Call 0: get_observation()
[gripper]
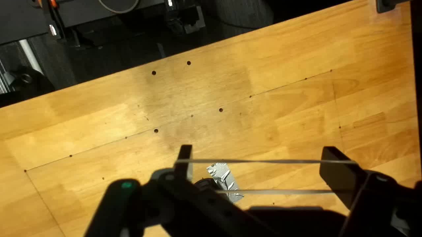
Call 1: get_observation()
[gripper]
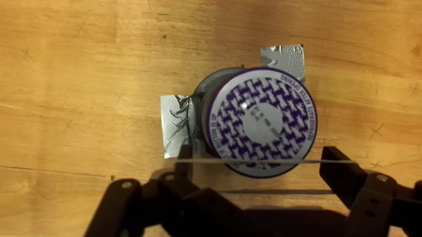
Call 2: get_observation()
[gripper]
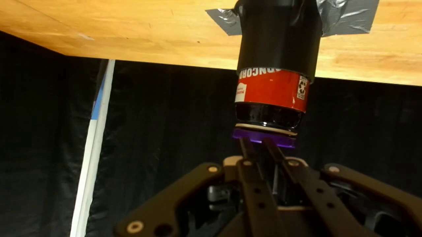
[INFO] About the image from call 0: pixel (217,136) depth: 23.1 inches
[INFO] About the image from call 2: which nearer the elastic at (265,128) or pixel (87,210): the elastic at (265,128)
